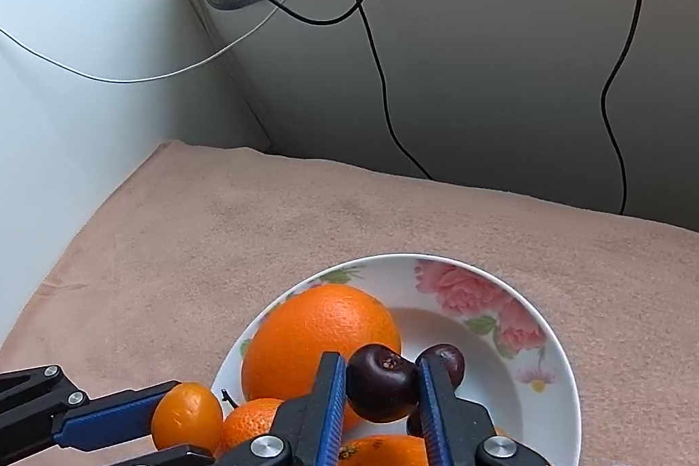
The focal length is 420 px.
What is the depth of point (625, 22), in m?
0.229
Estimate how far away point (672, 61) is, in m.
0.228
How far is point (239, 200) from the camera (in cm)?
34.3
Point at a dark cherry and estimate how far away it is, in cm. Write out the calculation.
Pixel: (383, 388)
Endpoints: (382, 344), (382, 421)
Apparent size = 421 − 344 = 77 px
True size ≈ 2.3 cm
Distance = focal length × true size / apparent size = 420 × 2.3 / 77 = 12.5 cm
